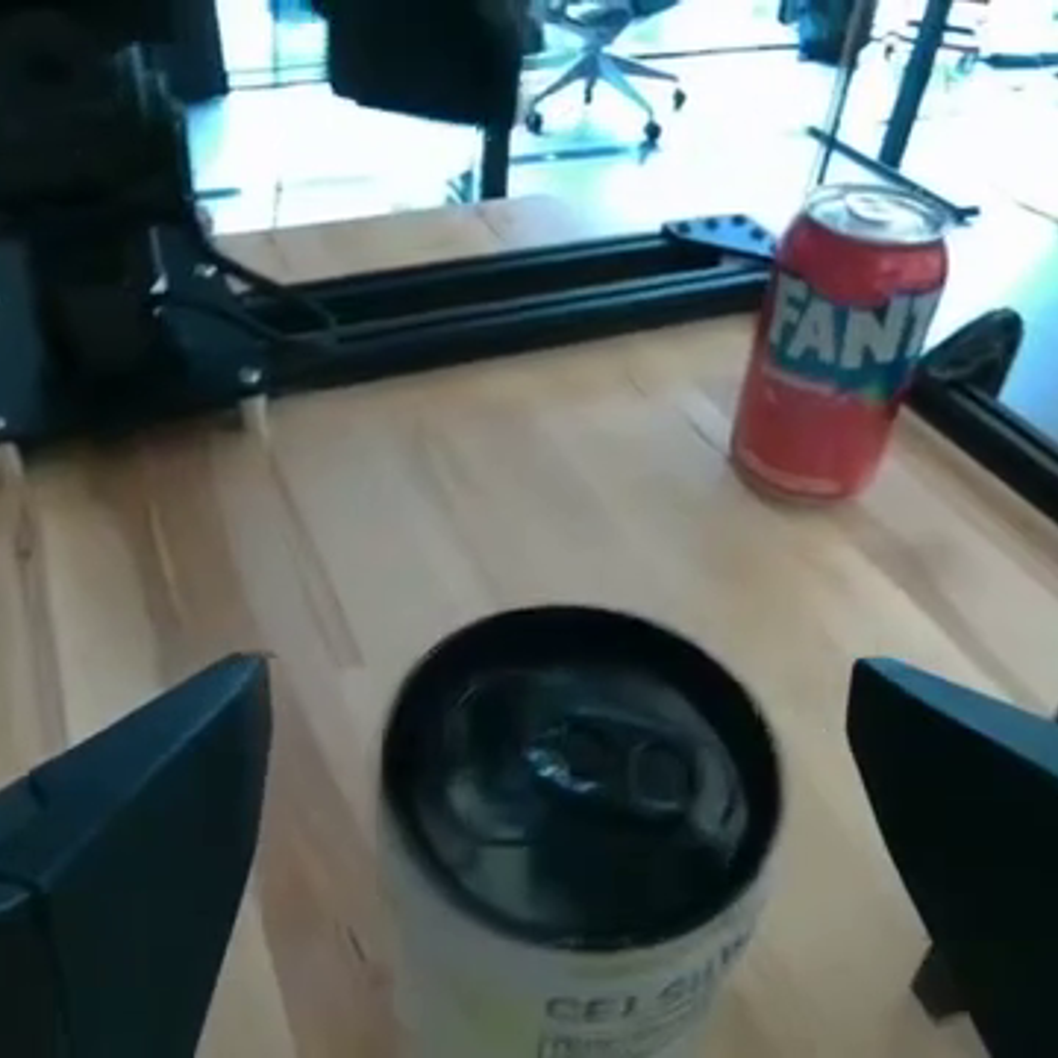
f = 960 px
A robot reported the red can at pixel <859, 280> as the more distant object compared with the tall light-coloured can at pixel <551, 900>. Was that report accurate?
yes
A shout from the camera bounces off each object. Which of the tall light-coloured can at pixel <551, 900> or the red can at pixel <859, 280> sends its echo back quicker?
the tall light-coloured can
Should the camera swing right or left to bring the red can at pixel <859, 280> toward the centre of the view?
right
